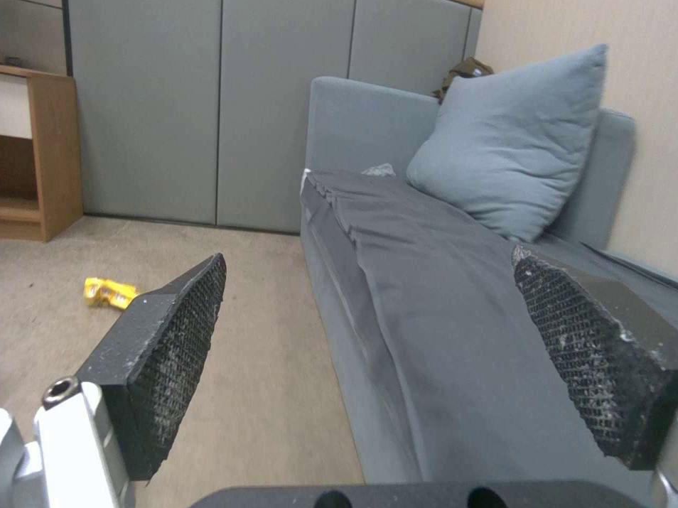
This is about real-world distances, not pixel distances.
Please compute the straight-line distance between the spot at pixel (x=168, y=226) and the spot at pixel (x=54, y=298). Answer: approximately 2.2 ft
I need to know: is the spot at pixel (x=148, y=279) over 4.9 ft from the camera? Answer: nope
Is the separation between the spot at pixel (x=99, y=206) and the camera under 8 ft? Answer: yep
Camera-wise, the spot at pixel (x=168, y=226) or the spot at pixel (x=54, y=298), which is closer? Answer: the spot at pixel (x=54, y=298)
